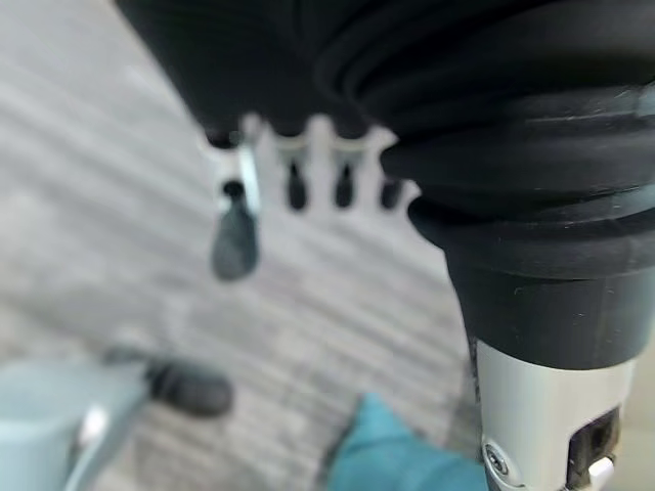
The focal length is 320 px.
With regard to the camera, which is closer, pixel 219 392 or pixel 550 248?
pixel 550 248

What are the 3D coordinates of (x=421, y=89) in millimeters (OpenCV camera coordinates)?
(16, -33, 60)

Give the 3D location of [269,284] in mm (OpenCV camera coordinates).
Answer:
(-118, 38, 581)

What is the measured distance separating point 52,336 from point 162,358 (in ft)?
0.560

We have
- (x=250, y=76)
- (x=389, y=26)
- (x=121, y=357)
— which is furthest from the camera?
(x=121, y=357)

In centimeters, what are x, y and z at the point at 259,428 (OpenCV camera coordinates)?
(-12.9, 28.3, 55.3)

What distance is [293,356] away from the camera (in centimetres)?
57.3

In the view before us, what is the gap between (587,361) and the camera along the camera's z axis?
7.1cm

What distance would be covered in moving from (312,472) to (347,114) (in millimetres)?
615

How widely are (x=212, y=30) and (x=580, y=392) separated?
11.6cm

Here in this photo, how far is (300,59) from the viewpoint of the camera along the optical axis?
75 millimetres

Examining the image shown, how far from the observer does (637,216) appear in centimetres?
5.8

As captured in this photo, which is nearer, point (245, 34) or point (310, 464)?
point (245, 34)

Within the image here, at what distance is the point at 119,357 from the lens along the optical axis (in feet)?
1.724

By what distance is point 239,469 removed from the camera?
1.773ft

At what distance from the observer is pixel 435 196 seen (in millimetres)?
74

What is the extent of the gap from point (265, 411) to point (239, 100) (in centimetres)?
56.4

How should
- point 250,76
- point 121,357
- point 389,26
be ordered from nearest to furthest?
1. point 389,26
2. point 250,76
3. point 121,357

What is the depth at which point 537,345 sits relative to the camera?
0.073 meters

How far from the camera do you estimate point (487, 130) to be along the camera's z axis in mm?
55

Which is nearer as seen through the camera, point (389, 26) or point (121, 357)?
point (389, 26)

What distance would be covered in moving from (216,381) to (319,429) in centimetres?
20.1

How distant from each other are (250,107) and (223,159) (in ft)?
0.112
